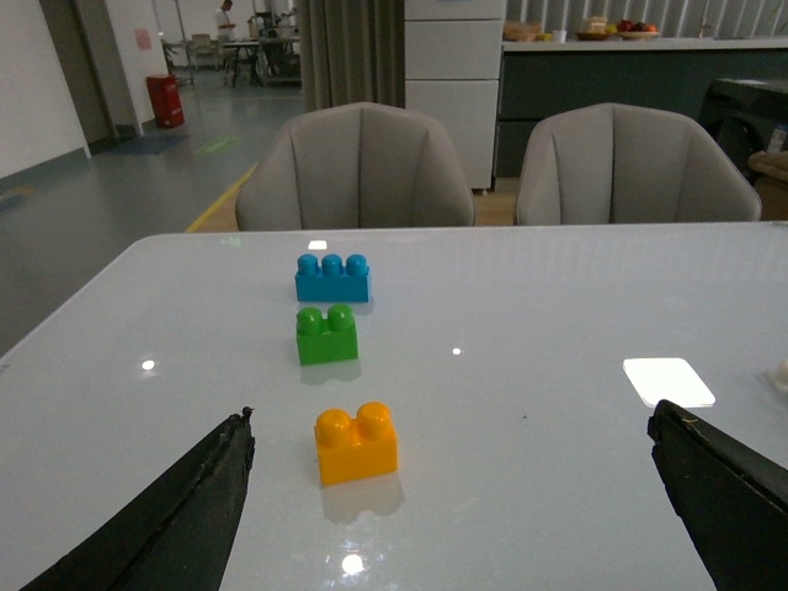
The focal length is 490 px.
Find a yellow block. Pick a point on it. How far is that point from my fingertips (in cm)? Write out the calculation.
Where the fingertips would meet: pixel (437, 406), depth ≈ 10.2 cm
Yellow block: pixel (356, 443), depth ≈ 38.2 cm
Forward = object depth - fingertip depth = 38.2 - 10.2 = 28.0 cm
Right of the fingertips ≈ -3.8 cm
Down from the fingertips ≈ 8.8 cm
Total distance = √(forward² + right² + down²) = √(28.0² + (-3.8)² + 8.8²) = 29.6 cm
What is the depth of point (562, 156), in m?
1.021
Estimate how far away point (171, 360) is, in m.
0.555
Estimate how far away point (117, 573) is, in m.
0.061
